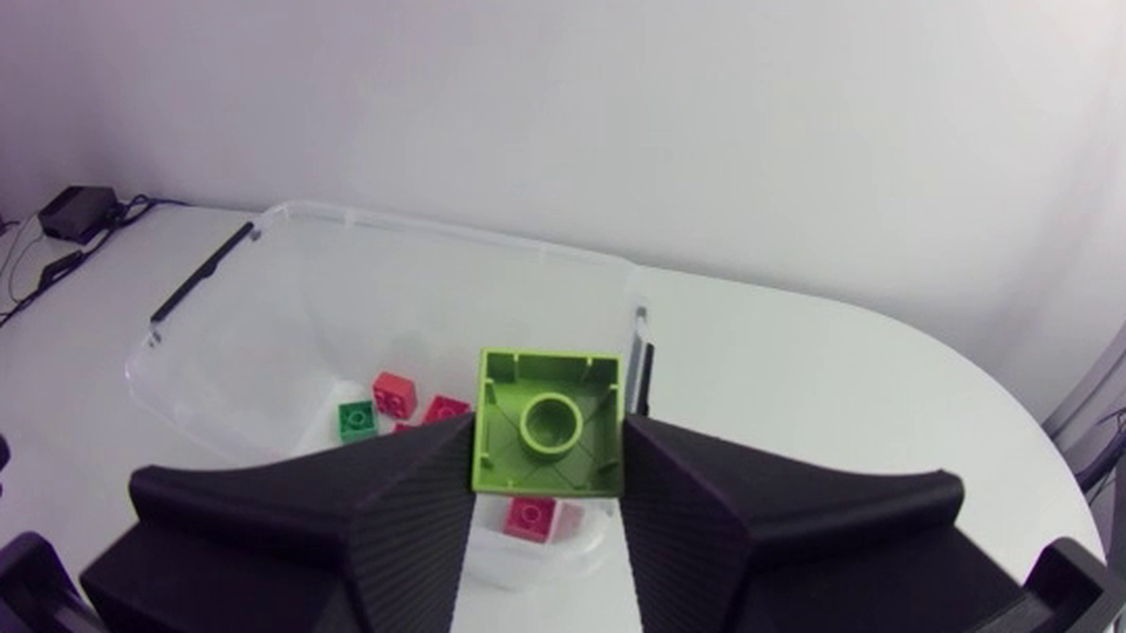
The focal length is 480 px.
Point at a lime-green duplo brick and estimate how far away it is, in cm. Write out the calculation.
Position in the image: (552, 391)
Edges: (546, 496), (554, 352)
Size in the image = √((554 - 546)² + (496 - 352)²) = 144 px
Real size ≈ 3.2 cm
Depth = focal length · real size / size in the image = 480 · 3.2 / 144 = 10.7 cm
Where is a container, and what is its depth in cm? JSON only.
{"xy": [347, 293], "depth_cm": 34.7}
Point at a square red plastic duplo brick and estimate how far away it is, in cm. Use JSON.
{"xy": [393, 387], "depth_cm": 37.5}
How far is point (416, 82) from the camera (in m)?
0.479
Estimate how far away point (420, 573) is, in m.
0.061
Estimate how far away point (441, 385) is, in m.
0.380
